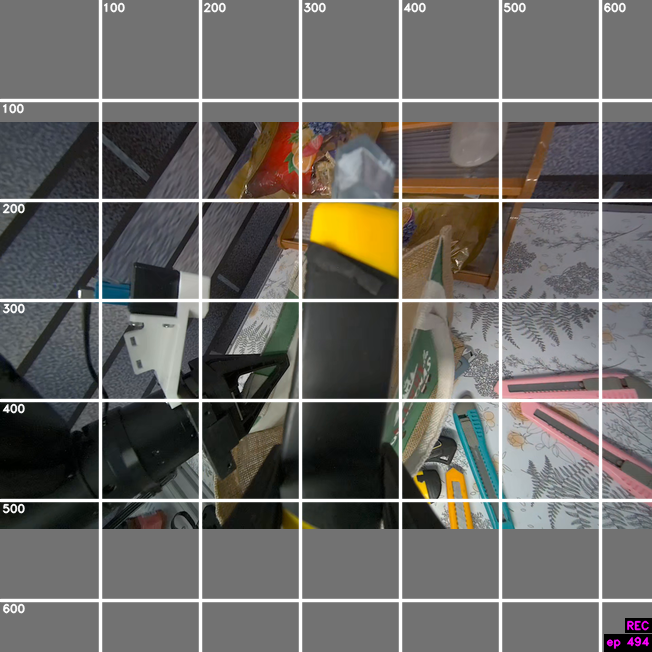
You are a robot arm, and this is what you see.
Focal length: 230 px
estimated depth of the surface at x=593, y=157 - 352mm
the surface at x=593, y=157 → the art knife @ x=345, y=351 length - 554mm
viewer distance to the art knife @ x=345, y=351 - 72mm
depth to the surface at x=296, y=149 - 374mm
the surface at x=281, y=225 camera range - 684mm
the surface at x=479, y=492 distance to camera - 313mm
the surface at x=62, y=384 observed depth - 389mm
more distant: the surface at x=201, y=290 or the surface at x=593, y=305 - the surface at x=593, y=305
